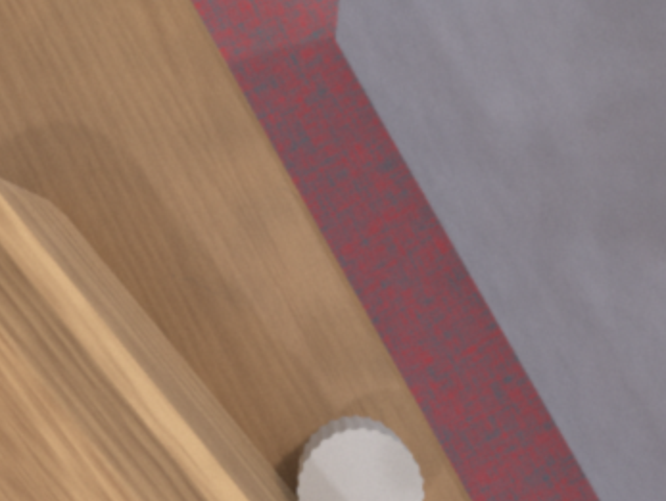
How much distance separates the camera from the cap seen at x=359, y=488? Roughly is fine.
20 centimeters

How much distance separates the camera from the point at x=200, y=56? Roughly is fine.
24 centimeters

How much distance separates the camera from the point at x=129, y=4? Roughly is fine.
24 centimeters

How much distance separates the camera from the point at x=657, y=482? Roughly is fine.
77 centimeters

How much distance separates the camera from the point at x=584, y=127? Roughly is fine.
52 centimeters

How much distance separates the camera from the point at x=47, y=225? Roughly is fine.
19 centimeters

